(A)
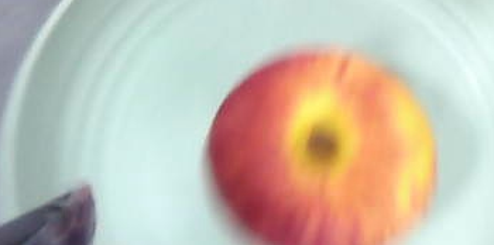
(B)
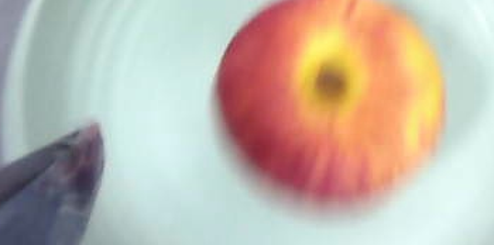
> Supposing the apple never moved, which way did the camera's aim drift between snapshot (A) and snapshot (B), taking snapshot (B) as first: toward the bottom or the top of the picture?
the top
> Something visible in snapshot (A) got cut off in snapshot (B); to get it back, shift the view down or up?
up
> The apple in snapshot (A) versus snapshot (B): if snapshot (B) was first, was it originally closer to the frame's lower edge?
no
